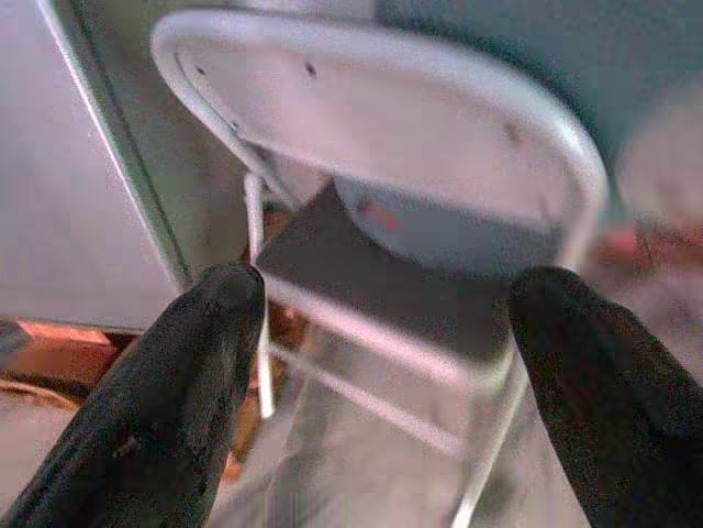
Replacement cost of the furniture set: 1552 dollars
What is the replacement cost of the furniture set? 1552 dollars
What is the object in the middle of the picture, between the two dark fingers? A folding chair
how far away is the spot at (582, 448) from the camera in this shot
I need it in metres. around 0.073 m
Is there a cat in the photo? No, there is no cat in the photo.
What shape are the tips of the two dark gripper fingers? Rounded
Please report the distance between the lens and the white folding chair at (374, 99). I need it in metres. around 0.312 m
